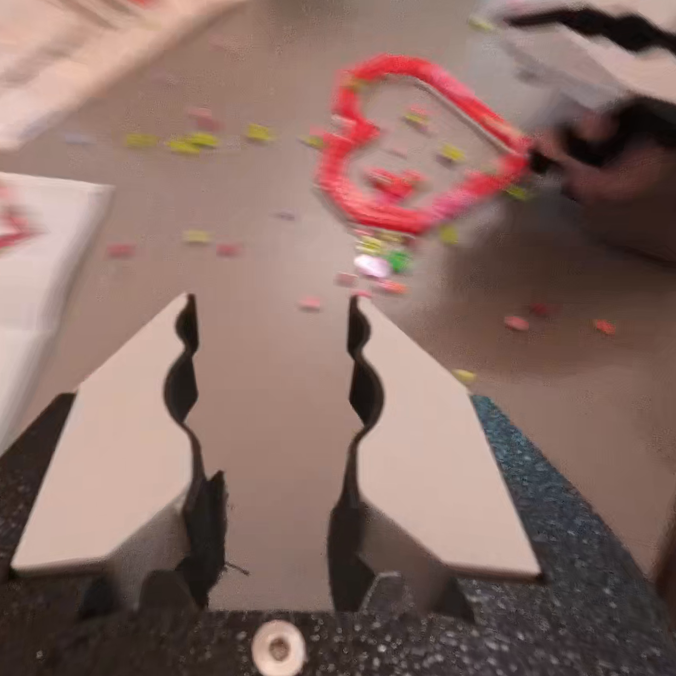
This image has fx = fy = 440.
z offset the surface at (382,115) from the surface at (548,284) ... 0.06 metres
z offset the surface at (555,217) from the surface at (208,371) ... 0.10 metres
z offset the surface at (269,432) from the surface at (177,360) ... 0.15 metres
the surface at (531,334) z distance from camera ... 0.31 metres
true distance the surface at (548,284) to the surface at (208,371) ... 0.24 metres
